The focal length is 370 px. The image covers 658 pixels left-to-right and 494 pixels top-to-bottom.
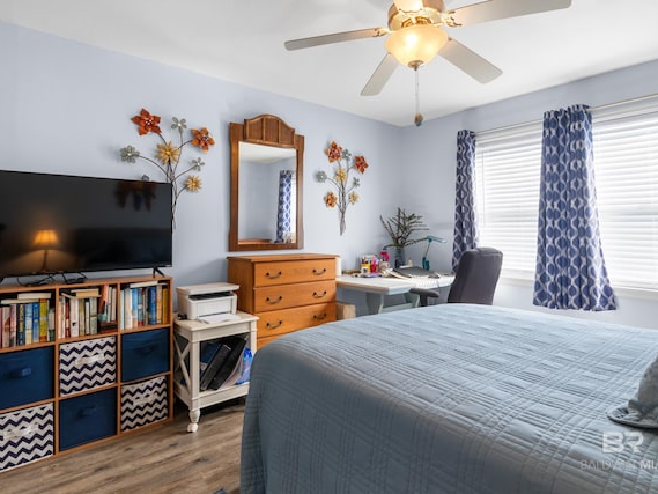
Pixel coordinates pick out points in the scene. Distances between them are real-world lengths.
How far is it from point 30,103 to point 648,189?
4169mm

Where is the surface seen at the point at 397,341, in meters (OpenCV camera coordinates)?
(0.26, 0.36, 1.41)

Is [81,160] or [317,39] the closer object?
[317,39]

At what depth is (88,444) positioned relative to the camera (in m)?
2.10

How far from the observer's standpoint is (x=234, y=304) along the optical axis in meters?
2.64

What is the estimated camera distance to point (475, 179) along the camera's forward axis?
3.65 meters

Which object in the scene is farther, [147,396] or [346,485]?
[147,396]

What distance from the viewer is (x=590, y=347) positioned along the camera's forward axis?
1.33m

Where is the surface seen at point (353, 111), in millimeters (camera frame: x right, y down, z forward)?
(246, -1371, 3732)

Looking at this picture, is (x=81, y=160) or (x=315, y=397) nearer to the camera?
(x=315, y=397)

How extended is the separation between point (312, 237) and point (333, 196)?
481 millimetres

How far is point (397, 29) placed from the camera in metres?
1.69

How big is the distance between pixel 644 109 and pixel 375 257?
95.3 inches

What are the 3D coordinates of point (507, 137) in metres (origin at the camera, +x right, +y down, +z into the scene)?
(1.64, -1.01, 3.40)

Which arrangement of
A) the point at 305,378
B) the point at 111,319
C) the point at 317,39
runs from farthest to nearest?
the point at 111,319, the point at 317,39, the point at 305,378

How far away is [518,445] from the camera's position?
755 millimetres

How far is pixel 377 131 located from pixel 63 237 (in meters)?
3.08

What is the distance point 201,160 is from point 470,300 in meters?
2.28

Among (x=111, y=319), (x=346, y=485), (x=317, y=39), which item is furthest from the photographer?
(x=111, y=319)

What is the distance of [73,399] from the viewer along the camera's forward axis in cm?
208

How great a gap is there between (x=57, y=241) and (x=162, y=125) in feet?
3.50

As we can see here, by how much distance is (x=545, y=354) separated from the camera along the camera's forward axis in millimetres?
1268

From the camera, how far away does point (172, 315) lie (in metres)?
2.48
